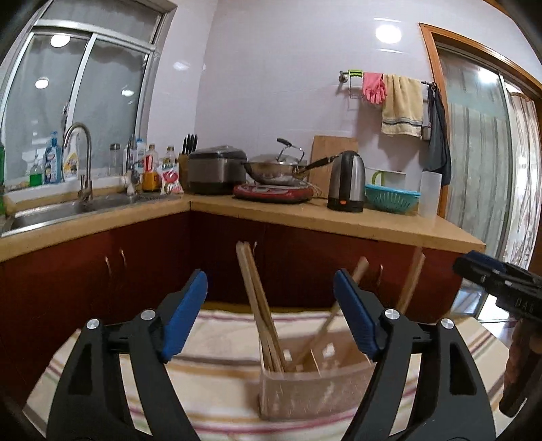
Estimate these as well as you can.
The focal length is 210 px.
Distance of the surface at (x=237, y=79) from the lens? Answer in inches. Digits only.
49.3
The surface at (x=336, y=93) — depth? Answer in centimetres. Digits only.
101.5
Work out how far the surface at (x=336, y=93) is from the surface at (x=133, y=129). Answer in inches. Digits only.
53.0
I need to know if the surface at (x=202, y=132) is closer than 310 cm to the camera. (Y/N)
Y
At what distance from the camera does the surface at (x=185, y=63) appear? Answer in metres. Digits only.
1.190
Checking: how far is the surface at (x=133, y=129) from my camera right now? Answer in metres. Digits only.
1.117
